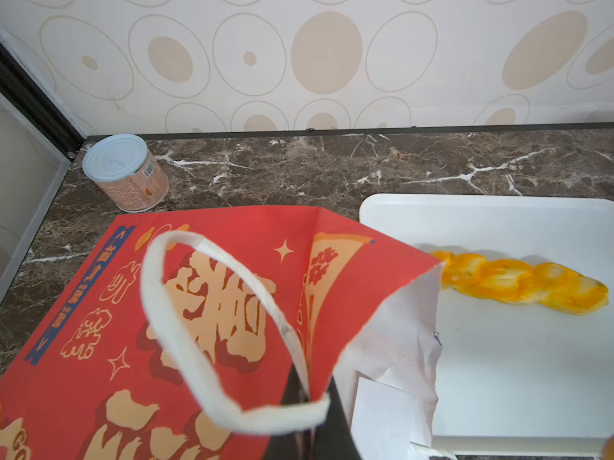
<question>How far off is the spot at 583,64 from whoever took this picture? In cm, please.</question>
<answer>approx. 40.8 cm</answer>
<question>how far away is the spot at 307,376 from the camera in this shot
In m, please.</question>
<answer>approx. 0.074 m</answer>
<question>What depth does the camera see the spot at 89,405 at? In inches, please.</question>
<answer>approx. 5.4 in</answer>
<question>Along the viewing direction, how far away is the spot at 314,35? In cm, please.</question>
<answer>approx. 35.8 cm</answer>
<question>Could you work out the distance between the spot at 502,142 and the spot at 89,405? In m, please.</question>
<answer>approx. 0.582 m</answer>
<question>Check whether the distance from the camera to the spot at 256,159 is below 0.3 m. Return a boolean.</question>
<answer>false</answer>
